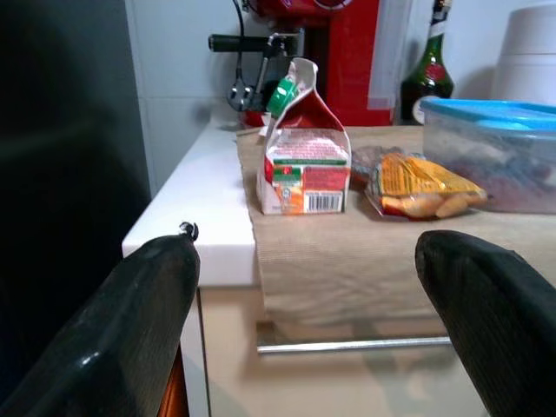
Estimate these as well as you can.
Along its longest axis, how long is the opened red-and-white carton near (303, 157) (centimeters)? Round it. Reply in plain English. The maximum extent of the opened red-and-white carton near (303, 157) is roughly 11 centimeters.
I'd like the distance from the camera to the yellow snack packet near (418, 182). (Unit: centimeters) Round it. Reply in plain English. The camera is separated from the yellow snack packet near (418, 182) by 28 centimeters.
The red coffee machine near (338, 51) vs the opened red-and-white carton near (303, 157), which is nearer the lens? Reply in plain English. Of the red coffee machine near (338, 51) and the opened red-and-white carton near (303, 157), the lower depth value goes to the opened red-and-white carton.
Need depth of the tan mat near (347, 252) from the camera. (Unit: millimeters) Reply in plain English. The tan mat near (347, 252) is at a depth of 248 millimeters.
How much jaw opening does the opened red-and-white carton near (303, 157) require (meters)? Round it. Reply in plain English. The breadth of the opened red-and-white carton near (303, 157) is about 0.06 meters.
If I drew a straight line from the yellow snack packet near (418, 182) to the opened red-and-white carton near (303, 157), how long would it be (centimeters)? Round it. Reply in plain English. The distance separating the yellow snack packet near (418, 182) and the opened red-and-white carton near (303, 157) is roughly 9 centimeters.
